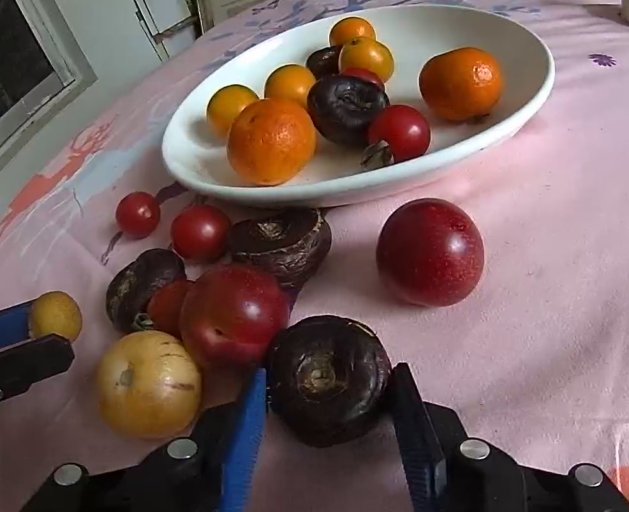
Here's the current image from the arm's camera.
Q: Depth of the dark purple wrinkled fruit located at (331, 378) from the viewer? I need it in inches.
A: The depth is 4.4 in.
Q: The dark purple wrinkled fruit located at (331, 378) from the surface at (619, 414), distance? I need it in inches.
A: Just about 3.7 in.
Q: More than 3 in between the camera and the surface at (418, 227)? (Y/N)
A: Y
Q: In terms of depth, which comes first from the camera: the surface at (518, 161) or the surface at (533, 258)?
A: Looks like the surface at (533, 258).
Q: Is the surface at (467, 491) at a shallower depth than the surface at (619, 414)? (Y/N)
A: Y
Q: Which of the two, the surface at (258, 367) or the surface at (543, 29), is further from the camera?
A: The surface at (543, 29), I'd say.
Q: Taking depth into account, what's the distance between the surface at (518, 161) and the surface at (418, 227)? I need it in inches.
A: 3.7 in
